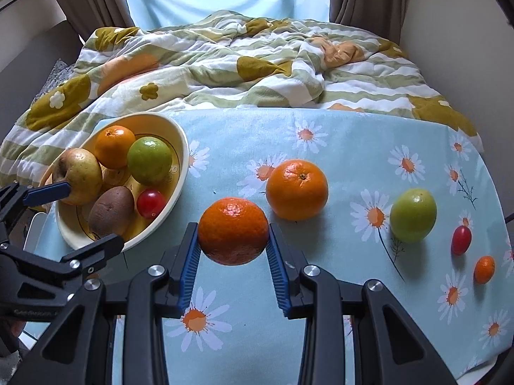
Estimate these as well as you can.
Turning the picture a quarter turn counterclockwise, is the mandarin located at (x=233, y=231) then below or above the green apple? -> Below.
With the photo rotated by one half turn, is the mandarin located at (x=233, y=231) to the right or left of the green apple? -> Right.
